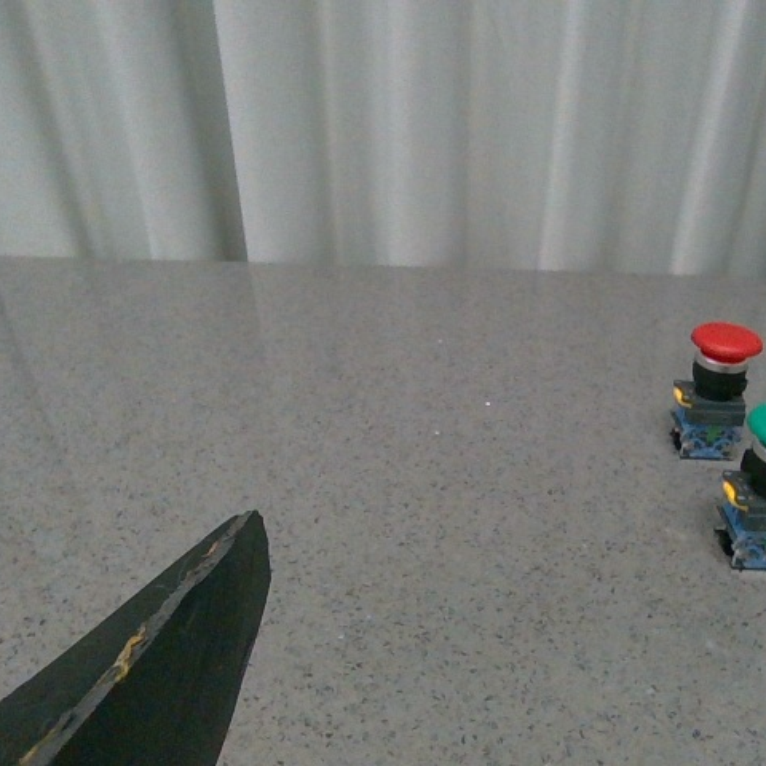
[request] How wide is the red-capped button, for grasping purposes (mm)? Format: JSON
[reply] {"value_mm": 37}
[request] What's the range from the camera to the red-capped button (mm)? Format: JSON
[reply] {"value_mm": 348}
